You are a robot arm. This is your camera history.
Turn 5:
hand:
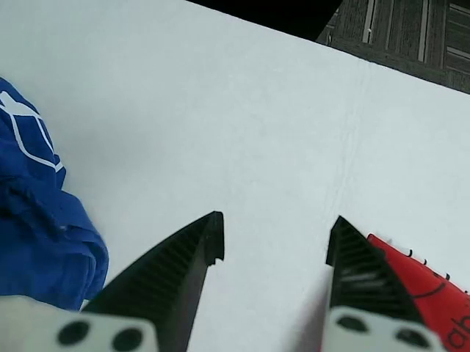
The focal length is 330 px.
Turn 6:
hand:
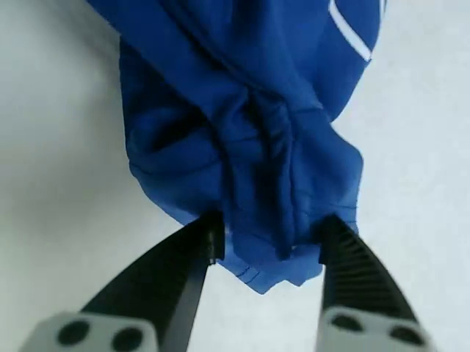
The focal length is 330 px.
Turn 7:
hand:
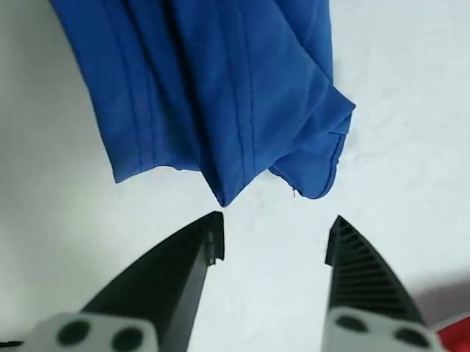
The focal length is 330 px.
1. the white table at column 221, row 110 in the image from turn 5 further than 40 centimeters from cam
No
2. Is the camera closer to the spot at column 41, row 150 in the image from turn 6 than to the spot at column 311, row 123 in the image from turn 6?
No
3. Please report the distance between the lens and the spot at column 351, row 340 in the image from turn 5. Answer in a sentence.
The spot at column 351, row 340 in the image from turn 5 appears at a camera distance of 7.2 centimeters.
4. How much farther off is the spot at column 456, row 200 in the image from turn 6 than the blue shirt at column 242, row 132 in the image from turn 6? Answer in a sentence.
Along the optical axis, the spot at column 456, row 200 in the image from turn 6 is offset behind the blue shirt at column 242, row 132 in the image from turn 6 by 5.4 centimeters.
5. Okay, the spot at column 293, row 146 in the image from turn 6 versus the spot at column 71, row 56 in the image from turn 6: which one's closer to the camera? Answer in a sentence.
Looking at the spot at column 293, row 146 in the image from turn 6 and the spot at column 71, row 56 in the image from turn 6, the camera sits closer to the spot at column 293, row 146 in the image from turn 6.
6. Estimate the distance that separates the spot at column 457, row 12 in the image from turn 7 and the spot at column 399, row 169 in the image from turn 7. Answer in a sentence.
The distance from the spot at column 457, row 12 in the image from turn 7 to the spot at column 399, row 169 in the image from turn 7 is 9.0 centimeters.
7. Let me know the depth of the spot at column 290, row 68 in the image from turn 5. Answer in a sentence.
Judging by eye, the spot at column 290, row 68 in the image from turn 5 is 35.3 centimeters from the camera.
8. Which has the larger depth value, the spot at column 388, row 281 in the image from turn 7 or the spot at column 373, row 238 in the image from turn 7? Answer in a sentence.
Of the two, the spot at column 388, row 281 in the image from turn 7 and the spot at column 373, row 238 in the image from turn 7, the farther is the spot at column 373, row 238 in the image from turn 7.
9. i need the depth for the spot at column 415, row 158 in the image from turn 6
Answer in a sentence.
The distance from the camera to the spot at column 415, row 158 in the image from turn 6 comes out to 16.5 centimeters.
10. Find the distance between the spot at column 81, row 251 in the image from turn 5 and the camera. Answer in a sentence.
The scene depth at the spot at column 81, row 251 in the image from turn 5 is 28.1 centimeters.
